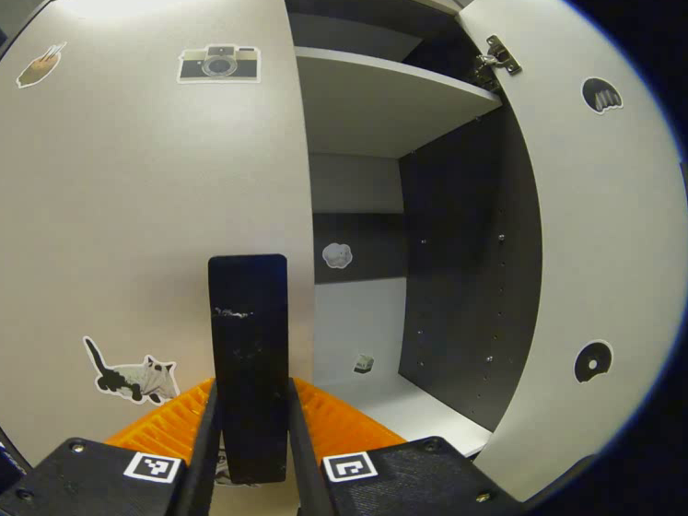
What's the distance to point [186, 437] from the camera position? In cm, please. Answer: 7.3 cm
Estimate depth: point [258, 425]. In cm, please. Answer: 10.9 cm
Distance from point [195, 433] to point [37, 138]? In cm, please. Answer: 18.7 cm
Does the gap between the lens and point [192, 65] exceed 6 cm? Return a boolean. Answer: true
